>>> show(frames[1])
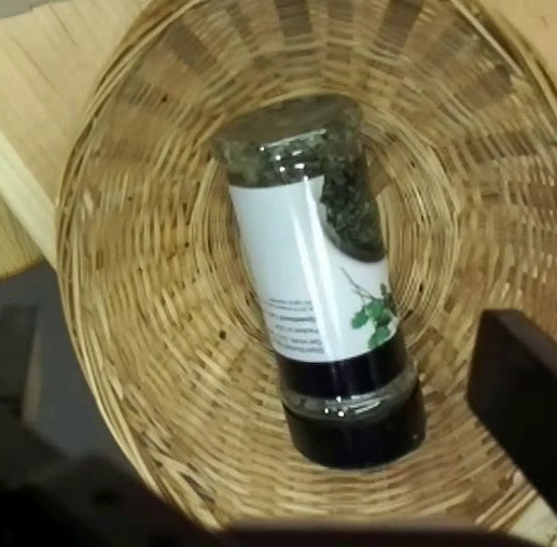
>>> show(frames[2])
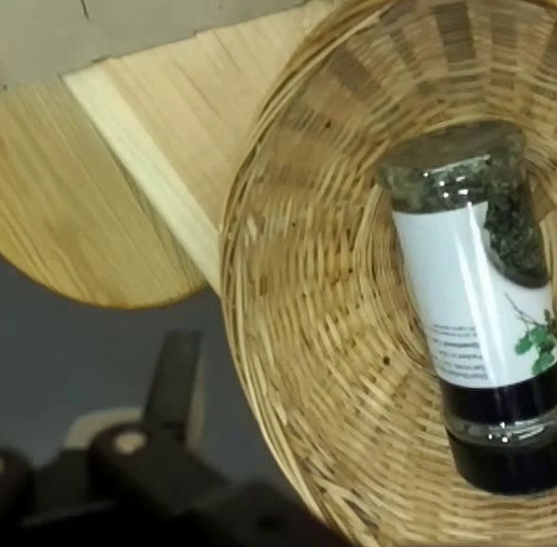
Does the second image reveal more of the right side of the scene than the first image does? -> No
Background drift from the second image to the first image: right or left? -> Left
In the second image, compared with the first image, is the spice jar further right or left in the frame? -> Right
